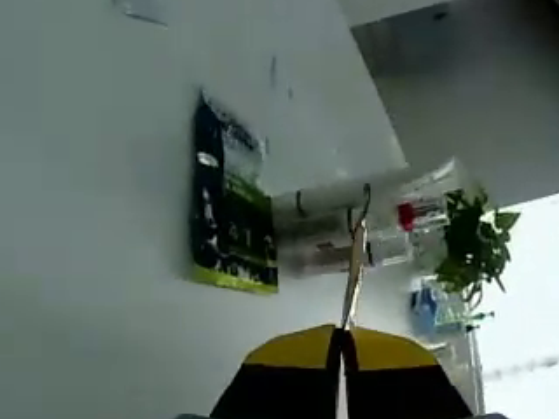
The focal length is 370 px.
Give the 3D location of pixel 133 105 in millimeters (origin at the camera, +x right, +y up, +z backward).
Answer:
(-111, 73, -253)

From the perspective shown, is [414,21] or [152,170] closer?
[152,170]

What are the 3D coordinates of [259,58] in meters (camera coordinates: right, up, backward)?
(-0.032, 0.205, -0.478)

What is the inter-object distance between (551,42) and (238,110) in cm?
324.8

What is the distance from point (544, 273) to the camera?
77.61 inches

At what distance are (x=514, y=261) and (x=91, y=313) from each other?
2.55 metres

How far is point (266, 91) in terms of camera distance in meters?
0.48

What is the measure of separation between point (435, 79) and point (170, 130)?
2.93 m

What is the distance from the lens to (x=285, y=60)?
1.883ft

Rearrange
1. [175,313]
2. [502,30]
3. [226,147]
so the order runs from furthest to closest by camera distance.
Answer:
[502,30]
[226,147]
[175,313]

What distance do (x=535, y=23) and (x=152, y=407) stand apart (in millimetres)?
3615

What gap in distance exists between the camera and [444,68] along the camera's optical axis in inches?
105.26

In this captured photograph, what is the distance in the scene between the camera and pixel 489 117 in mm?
2409

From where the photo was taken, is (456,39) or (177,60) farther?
(456,39)

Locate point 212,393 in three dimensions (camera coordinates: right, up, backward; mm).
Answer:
(-55, -140, -254)

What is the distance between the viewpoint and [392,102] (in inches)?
110.88

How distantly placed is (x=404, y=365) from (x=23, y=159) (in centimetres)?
19.8

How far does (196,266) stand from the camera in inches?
11.09

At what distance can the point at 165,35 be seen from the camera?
0.973 ft

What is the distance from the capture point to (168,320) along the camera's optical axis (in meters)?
0.24

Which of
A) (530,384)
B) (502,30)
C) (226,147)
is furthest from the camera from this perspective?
(502,30)

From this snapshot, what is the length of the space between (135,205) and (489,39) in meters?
3.31

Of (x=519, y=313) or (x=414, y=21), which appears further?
(x=414, y=21)
